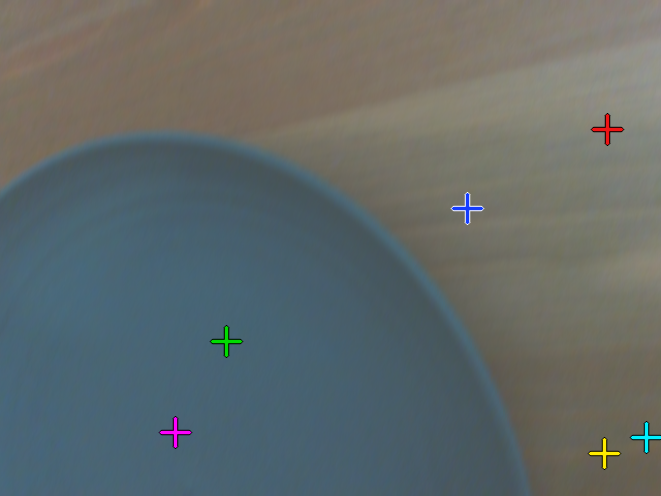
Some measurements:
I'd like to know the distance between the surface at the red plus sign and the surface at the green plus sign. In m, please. 0.111 m.
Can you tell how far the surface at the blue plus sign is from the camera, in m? 0.153 m.
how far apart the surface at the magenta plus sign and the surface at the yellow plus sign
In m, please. 0.115 m.
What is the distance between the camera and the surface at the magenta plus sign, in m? 0.183 m.
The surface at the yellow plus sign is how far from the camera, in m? 0.143 m.
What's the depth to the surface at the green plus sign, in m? 0.176 m.
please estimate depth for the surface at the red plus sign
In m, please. 0.140 m.
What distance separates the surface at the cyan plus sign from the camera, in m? 0.139 m.
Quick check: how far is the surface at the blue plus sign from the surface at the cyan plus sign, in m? 0.065 m.
